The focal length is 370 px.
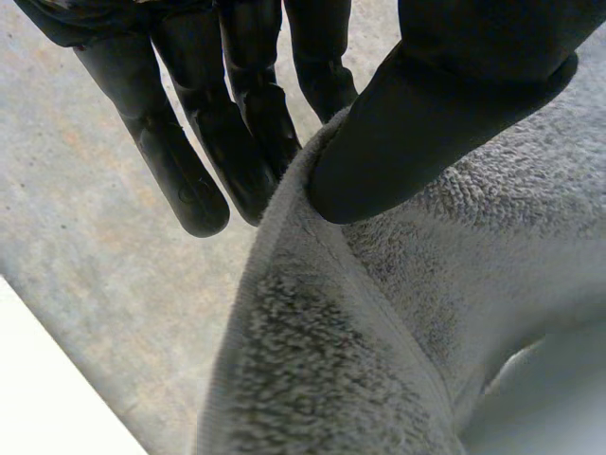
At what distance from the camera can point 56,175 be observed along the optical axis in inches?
25.16

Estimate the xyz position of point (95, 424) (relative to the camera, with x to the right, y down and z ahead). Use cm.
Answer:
(-33.6, 31.2, 59.3)

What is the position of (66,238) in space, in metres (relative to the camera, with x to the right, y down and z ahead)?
(-0.415, 0.014, 0.646)

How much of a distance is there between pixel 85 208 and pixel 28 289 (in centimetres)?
17.0

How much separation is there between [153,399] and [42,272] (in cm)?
30.1

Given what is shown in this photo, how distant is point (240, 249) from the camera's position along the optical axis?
27.78 inches

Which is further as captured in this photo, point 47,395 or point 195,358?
point 195,358

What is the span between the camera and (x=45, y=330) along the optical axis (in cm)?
63.9

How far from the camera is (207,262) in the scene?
0.694m

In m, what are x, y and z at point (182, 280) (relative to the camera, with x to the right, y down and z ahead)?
(-0.225, 0.091, 0.686)

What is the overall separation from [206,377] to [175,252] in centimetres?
24.5

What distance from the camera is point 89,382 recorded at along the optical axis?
2.170 ft

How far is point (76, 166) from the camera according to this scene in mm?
644

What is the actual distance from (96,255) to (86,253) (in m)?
0.016

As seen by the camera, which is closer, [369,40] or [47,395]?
[47,395]

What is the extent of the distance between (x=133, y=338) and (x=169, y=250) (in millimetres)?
173

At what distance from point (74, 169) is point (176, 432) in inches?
20.26

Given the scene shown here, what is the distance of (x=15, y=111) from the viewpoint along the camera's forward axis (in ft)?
2.045

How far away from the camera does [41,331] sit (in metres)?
0.629

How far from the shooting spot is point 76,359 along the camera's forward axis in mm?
657
